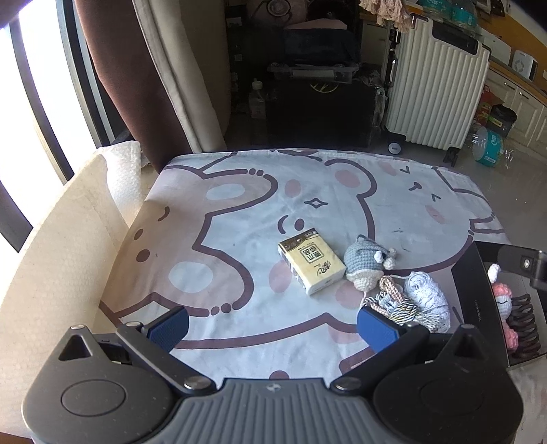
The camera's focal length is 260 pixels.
### The yellow tissue pack — how wide is it in reality, in millimeters?
57 mm, roughly.

### So how far away from us is the grey crochet mouse in this picture, in millimeters?
About 281 mm from the camera.

### Distance from the cartoon-bear cloth at (239,205) to the yellow tissue pack at (311,261), in millimeters?
Roughly 167 mm in a straight line.

### How far is the yellow tissue pack from where the picture was taken, in millimeters?
Its depth is about 302 mm.

